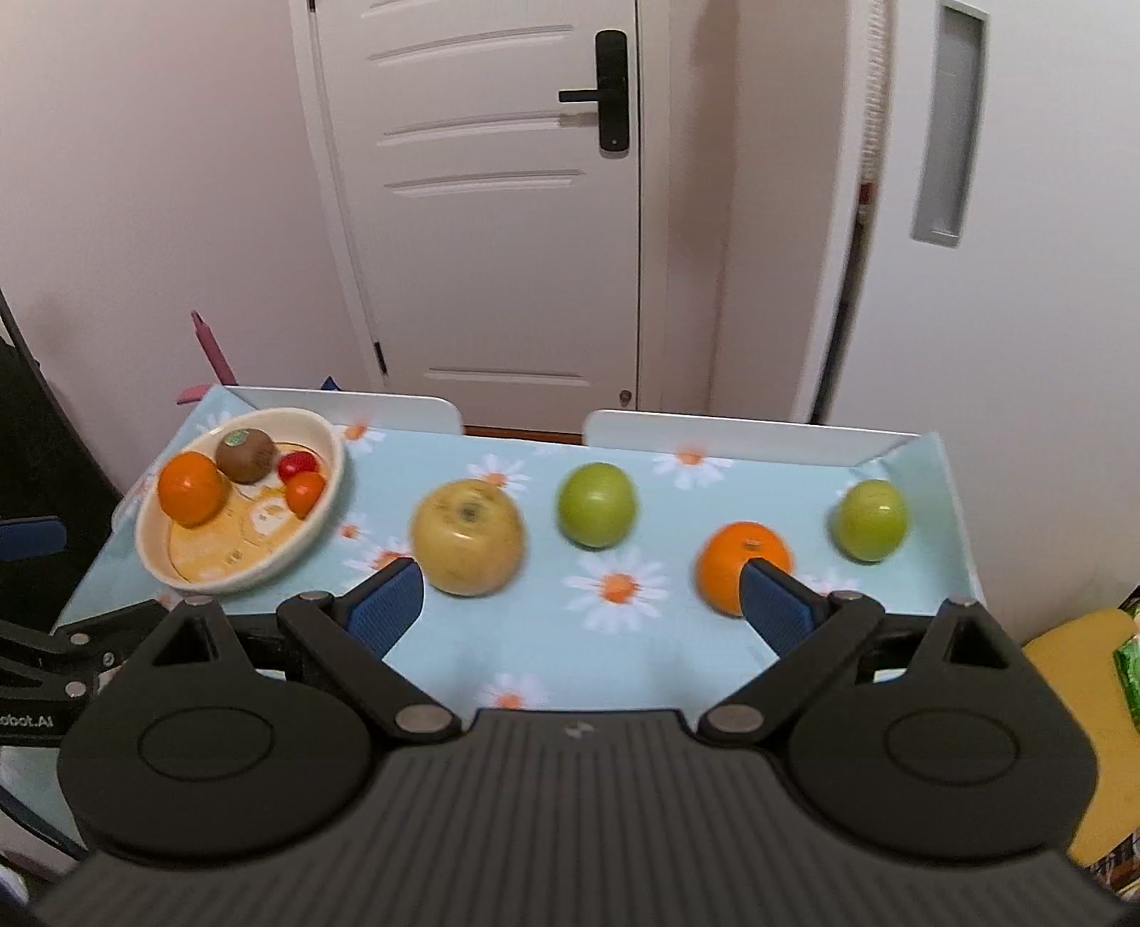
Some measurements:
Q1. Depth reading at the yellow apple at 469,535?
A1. 29 centimetres

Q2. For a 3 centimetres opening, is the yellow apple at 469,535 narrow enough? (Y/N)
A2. N

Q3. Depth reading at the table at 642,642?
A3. 29 centimetres

